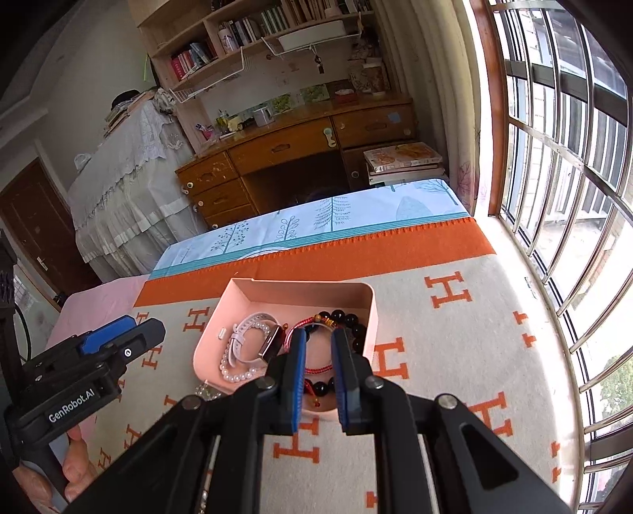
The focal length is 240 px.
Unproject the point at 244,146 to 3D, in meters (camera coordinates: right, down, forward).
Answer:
(-0.329, -0.566, 0.948)

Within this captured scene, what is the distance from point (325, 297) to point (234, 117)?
1.51m

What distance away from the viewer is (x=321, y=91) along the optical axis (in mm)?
1143

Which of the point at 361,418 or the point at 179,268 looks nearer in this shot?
the point at 361,418

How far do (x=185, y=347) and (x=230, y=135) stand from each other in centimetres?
127.1

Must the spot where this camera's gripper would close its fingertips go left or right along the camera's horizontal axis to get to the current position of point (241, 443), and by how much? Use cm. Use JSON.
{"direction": "left", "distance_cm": 2.0}

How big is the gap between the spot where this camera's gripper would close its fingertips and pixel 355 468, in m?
0.14

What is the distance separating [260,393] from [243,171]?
115.3cm

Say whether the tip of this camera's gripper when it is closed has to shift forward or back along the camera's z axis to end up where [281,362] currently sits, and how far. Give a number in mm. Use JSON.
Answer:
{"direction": "back", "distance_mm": 38}

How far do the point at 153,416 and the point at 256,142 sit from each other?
1.04 metres

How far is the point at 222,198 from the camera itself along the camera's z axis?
1159 mm

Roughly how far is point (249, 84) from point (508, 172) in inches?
57.10

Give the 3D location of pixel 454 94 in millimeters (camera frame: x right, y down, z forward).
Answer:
(323, -419, 383)

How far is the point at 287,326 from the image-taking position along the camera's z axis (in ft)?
0.89

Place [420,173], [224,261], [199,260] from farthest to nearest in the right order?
[420,173] > [199,260] > [224,261]

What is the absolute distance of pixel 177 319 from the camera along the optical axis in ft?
1.13

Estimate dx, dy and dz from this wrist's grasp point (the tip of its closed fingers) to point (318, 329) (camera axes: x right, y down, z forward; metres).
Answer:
(0.000, 0.026, 0.128)

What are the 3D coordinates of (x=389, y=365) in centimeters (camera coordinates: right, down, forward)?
(6.9, 8.9, 21.1)

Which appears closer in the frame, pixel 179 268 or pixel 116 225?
pixel 179 268

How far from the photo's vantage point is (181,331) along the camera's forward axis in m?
0.33

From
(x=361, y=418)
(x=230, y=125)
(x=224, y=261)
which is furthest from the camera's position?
(x=230, y=125)

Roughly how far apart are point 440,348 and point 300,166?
1269 mm

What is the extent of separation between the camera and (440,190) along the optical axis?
1.211 feet

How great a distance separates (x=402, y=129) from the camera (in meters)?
0.83

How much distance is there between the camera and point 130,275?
146.5 centimetres

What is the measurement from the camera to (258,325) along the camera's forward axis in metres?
0.28

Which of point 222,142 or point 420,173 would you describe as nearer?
point 420,173
